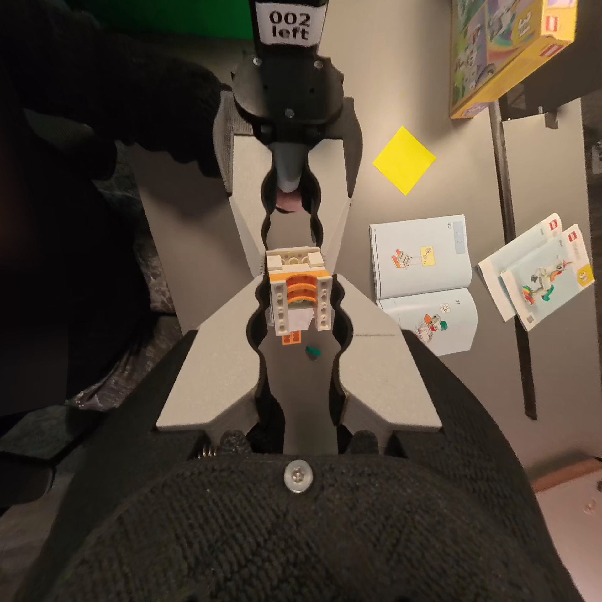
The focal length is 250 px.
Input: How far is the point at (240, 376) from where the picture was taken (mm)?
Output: About 76 mm.
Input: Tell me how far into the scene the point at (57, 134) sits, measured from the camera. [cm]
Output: 36.1 cm, roughly.
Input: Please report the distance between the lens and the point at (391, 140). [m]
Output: 0.409 m or so.
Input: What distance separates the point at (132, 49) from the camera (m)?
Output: Looks like 0.268 m.
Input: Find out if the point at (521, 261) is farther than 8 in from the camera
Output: yes
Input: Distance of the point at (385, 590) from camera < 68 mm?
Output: yes
